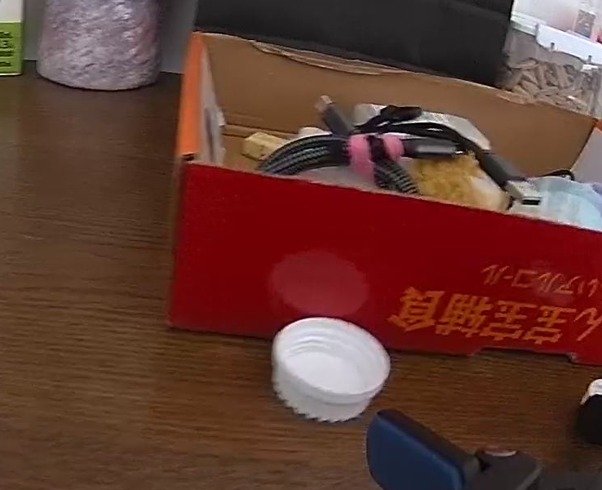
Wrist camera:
For point (28, 309) versus point (576, 122), closer to the camera is point (28, 309).
Point (28, 309) lies at a distance from the red box seen at (466, 290) of about 171 mm.
Of the red box seen at (466, 290) and point (240, 153), the more remote from the camera is point (240, 153).
Point (258, 417) sits 200 mm from the camera.
Measured point to point, point (20, 395) and point (576, 122) are 438 mm apart.
Looking through the camera, point (552, 437) is about 221 mm away.
